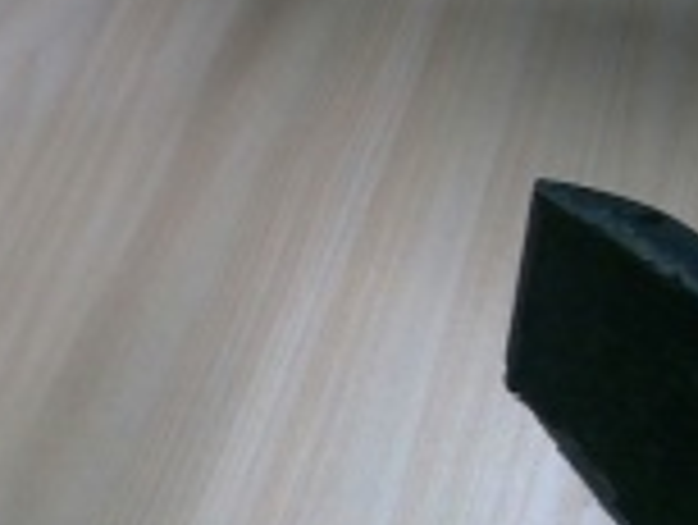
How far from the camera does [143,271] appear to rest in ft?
0.794

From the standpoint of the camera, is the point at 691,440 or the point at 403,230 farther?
the point at 403,230

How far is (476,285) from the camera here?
0.269 m

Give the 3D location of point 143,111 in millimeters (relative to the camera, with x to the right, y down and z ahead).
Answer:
(-56, -41, 266)

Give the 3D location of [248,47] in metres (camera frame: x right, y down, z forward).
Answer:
(-0.029, -0.062, 0.288)

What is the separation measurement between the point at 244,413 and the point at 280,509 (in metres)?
0.023

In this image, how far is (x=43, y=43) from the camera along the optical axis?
268 millimetres

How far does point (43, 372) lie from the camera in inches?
8.73

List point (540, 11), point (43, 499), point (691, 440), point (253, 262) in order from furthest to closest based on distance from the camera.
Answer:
point (540, 11) → point (253, 262) → point (43, 499) → point (691, 440)

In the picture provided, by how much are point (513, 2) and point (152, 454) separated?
0.188 meters

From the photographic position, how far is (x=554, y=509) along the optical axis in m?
0.244

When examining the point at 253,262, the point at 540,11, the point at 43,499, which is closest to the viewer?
the point at 43,499

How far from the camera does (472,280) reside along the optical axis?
269 millimetres

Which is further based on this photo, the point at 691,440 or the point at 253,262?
the point at 253,262

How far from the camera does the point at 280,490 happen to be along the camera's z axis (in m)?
0.226

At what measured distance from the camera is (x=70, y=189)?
0.247 m

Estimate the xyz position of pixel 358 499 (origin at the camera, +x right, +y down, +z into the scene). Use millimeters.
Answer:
(1, 52, 231)

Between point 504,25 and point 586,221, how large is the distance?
0.771 ft

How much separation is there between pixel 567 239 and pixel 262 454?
0.470 ft

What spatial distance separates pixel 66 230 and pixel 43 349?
33mm

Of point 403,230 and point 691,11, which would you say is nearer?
point 403,230

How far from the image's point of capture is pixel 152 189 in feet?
0.835

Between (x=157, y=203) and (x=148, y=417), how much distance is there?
0.058 m
